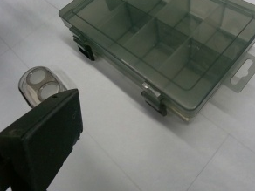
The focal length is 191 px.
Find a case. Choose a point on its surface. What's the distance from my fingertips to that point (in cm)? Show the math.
Where the fingertips would meet: at (171, 97), depth ≈ 11.2 cm
Case: at (41, 84), depth ≈ 21.9 cm
Ahead = object depth − fingertip depth = 21.9 − 11.2 = 10.7 cm
Right of the fingertips ≈ -14.1 cm
Down from the fingertips ≈ -0.9 cm
Total distance = √(ahead² + right² + down²) = √(10.7² + (-14.1)² + (-0.9)²) = 17.7 cm
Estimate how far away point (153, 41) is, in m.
0.230
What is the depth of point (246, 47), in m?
0.173
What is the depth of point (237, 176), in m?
0.166
